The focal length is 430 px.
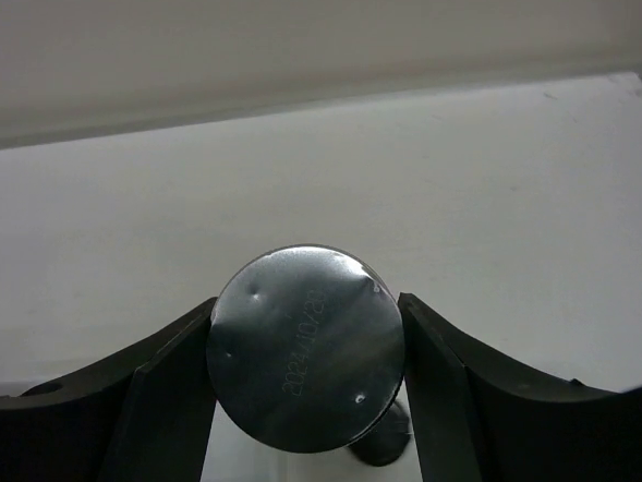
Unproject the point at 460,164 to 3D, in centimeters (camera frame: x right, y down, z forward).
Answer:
(14.9, -8.2, 45.5)

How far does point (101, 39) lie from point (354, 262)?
1.426ft

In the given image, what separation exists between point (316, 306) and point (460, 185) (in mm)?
362

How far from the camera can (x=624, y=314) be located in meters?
0.368

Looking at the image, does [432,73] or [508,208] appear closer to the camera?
[508,208]

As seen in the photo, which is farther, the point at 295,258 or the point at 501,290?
the point at 501,290

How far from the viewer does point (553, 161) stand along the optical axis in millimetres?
449

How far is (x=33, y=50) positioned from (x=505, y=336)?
1.742 ft

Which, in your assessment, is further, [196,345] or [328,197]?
[328,197]

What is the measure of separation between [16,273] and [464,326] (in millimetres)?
440

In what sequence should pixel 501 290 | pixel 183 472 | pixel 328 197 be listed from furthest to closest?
pixel 328 197, pixel 501 290, pixel 183 472

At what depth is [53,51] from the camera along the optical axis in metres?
0.438

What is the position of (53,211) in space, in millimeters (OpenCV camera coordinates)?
(-289, -32, 465)

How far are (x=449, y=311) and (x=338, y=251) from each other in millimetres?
285

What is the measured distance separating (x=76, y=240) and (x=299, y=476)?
0.321 m

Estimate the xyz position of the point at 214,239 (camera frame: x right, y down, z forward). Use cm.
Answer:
(-10.7, -0.1, 43.3)

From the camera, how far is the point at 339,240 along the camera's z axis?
0.422m

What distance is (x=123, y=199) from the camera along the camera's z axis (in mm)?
465

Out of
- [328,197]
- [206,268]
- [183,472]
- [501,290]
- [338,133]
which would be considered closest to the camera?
[183,472]

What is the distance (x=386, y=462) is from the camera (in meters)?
0.327

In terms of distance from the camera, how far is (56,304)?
41.2 centimetres

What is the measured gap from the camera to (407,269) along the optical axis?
402 mm

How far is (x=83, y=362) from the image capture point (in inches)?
15.12
